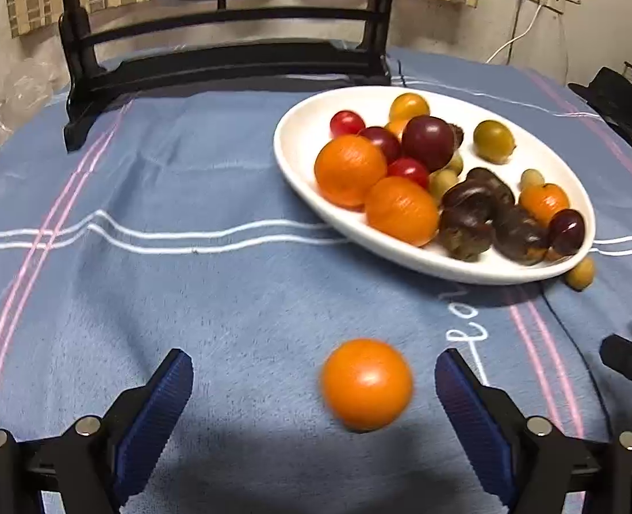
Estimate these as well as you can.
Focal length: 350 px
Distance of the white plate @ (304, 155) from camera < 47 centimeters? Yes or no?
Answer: Yes.
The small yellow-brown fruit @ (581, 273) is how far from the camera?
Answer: ~19.3 centimeters.
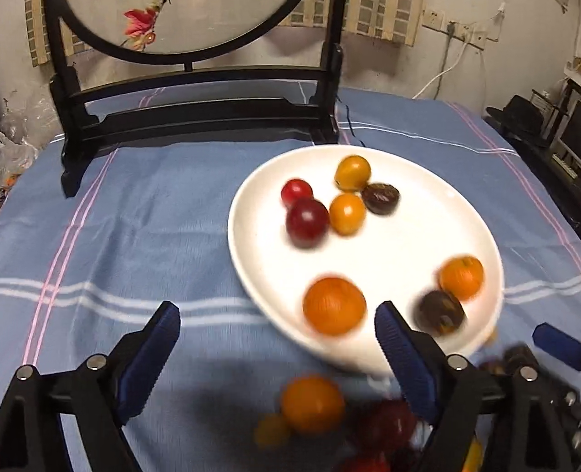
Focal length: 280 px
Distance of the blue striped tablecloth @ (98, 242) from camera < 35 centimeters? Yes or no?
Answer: Yes.
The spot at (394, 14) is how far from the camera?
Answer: ~65.0 centimeters.
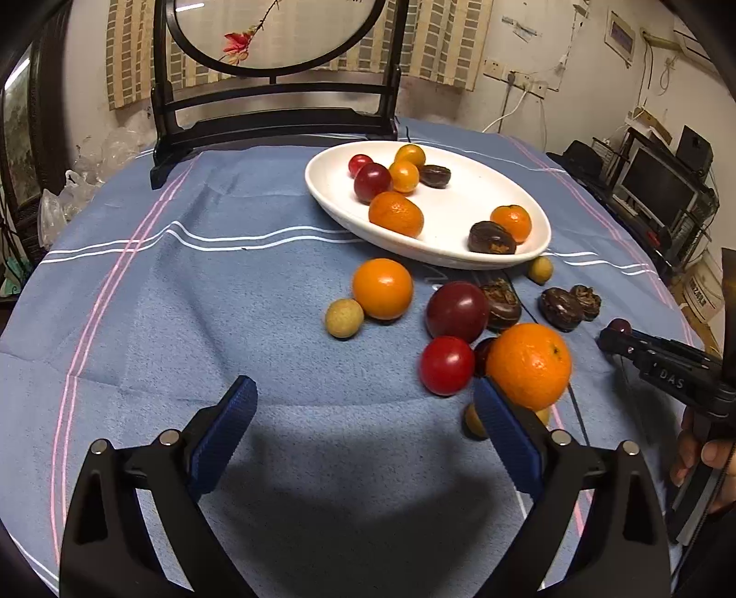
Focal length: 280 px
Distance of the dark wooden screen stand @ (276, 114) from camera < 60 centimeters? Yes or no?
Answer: Yes.
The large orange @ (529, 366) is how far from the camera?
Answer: ~10.6 centimeters.
